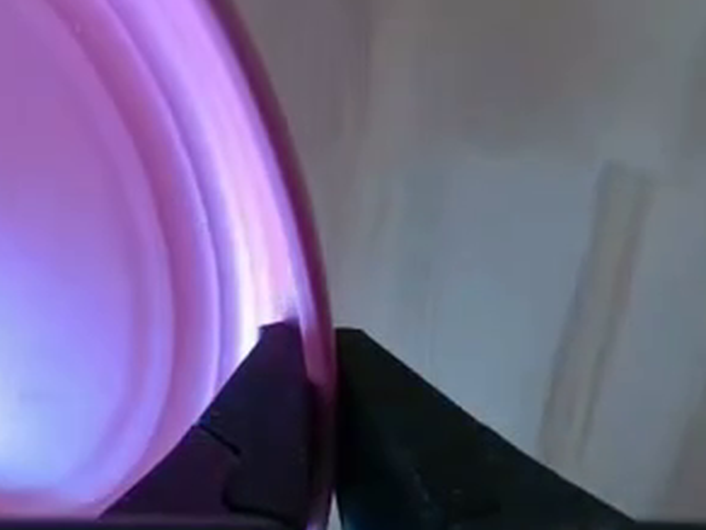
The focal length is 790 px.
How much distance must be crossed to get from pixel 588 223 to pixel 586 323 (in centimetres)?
2.5

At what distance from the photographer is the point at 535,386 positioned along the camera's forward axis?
0.202 m

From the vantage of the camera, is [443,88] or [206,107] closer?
[206,107]

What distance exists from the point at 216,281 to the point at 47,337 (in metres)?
0.044

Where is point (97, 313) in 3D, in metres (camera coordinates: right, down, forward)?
(-0.045, 0.009, 0.135)

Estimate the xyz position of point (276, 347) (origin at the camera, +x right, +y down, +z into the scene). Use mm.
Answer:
(-10, 10, 97)

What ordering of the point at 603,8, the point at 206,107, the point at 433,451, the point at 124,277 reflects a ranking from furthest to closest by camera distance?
the point at 603,8, the point at 124,277, the point at 206,107, the point at 433,451

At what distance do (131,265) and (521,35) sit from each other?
9.4 cm

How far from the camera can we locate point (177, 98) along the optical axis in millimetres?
109

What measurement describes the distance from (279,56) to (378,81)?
0.076 feet

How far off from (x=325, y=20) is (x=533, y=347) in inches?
3.63

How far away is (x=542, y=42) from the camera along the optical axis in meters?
0.166

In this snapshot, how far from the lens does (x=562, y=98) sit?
17.0cm

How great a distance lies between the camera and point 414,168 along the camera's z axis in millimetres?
182

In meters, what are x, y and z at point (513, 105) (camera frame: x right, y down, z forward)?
(0.034, -0.035, 0.172)

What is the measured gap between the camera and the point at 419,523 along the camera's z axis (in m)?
0.066

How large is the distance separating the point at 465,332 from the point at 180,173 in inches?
4.06

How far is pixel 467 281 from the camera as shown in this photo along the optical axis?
0.631 ft

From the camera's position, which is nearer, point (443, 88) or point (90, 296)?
point (90, 296)

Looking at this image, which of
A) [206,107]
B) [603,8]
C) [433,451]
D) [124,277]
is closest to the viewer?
[433,451]

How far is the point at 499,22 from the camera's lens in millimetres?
165

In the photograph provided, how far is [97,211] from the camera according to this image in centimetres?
12.7

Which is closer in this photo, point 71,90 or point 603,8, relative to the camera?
point 71,90
